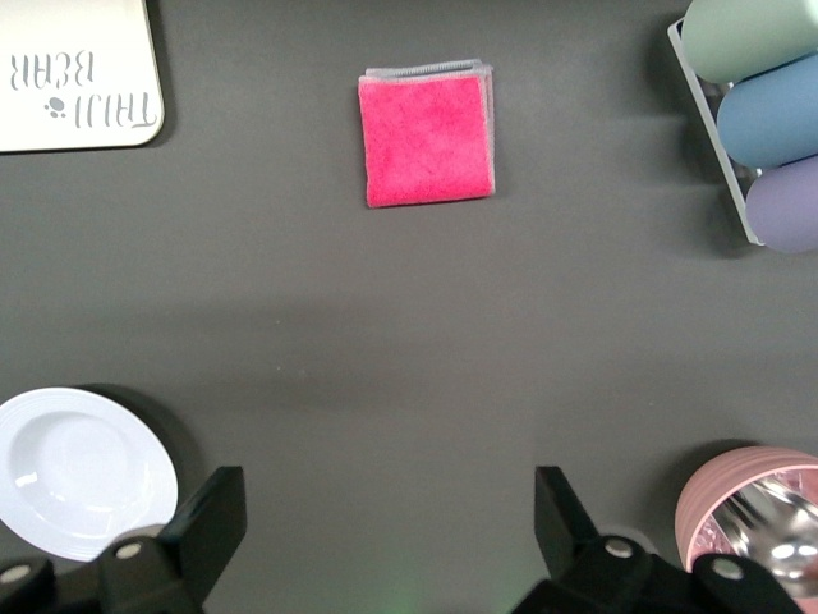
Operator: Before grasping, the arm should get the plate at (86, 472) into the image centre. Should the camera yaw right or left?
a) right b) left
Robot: b
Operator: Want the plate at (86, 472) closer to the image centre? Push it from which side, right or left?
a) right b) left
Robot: b
